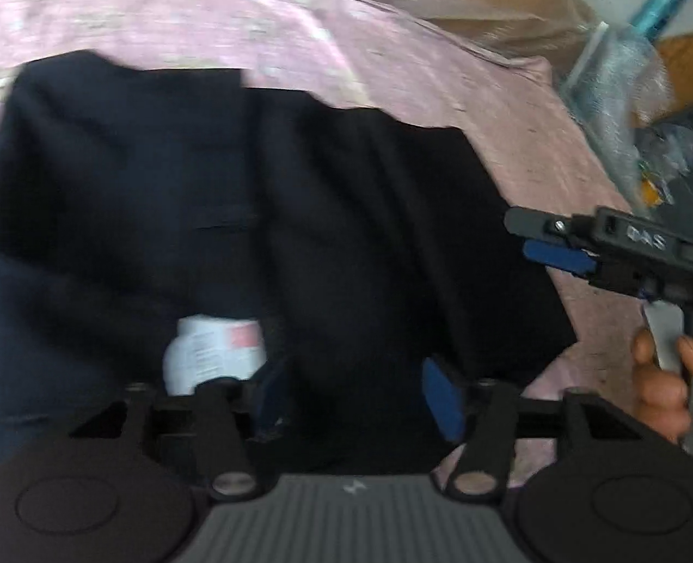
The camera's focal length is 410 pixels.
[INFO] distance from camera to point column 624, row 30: 69 cm
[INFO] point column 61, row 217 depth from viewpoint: 21 cm
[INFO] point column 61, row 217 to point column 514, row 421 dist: 26 cm
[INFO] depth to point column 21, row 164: 20 cm
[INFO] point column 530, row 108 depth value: 61 cm
